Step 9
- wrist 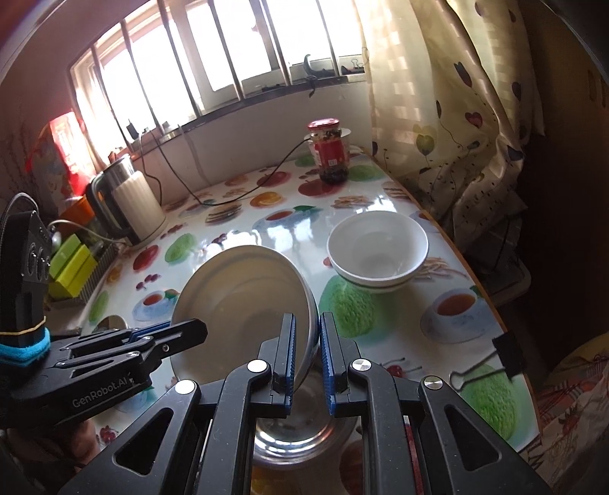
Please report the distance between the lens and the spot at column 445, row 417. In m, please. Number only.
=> 0.046
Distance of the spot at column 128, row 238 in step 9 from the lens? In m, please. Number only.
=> 0.490
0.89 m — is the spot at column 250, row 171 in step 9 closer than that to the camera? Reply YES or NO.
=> YES
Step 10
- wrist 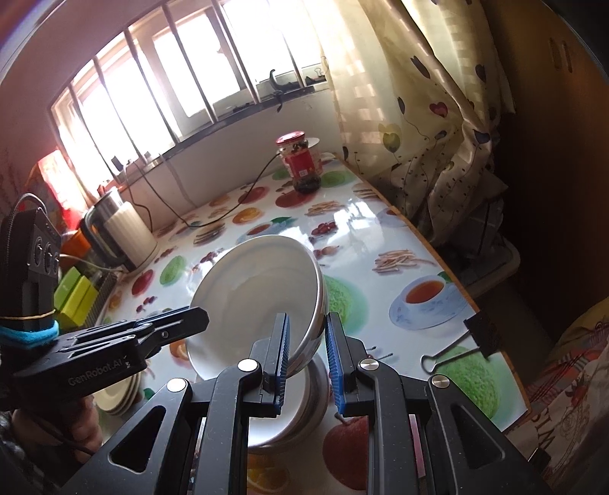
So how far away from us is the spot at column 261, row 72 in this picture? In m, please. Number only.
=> 0.557
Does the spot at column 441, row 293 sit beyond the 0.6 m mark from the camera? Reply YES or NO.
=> NO
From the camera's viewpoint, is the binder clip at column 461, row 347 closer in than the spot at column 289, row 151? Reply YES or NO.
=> YES
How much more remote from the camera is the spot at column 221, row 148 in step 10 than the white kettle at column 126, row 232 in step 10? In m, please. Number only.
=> 0.133
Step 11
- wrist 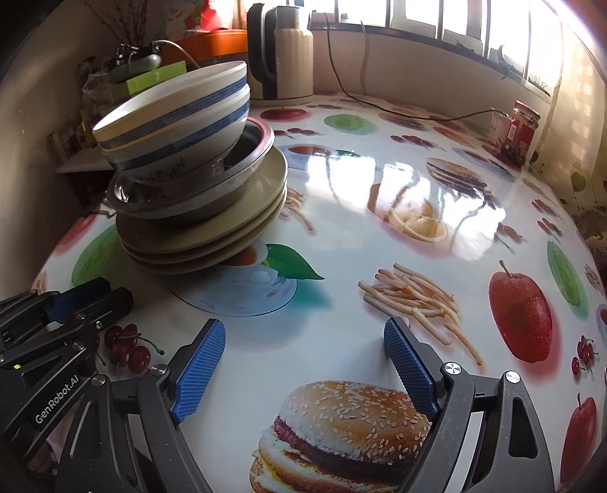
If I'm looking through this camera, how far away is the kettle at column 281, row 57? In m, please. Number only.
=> 0.322
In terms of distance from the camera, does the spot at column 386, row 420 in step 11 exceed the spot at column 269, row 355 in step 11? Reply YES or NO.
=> NO
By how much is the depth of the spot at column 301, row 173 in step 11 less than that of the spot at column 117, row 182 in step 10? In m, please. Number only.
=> 0.378
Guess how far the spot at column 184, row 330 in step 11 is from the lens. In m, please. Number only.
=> 0.119
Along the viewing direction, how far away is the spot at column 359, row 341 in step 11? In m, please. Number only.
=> 0.116
